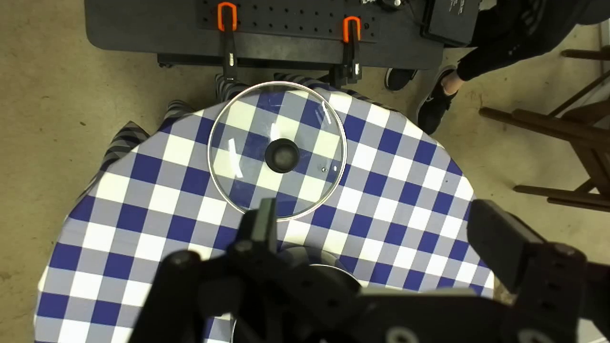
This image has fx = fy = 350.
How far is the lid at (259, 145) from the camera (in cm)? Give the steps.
Real size ≈ 24.4 cm
Endpoints: (210, 134), (344, 165)
Size in the image = √((344 − 210)² + (165 − 134)²) = 138 px
Depth = focal length × real size / size in the image = 350 × 24.4 / 138 = 61.9 cm
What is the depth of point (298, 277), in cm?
9.4
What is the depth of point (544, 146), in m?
1.749
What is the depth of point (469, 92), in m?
1.599
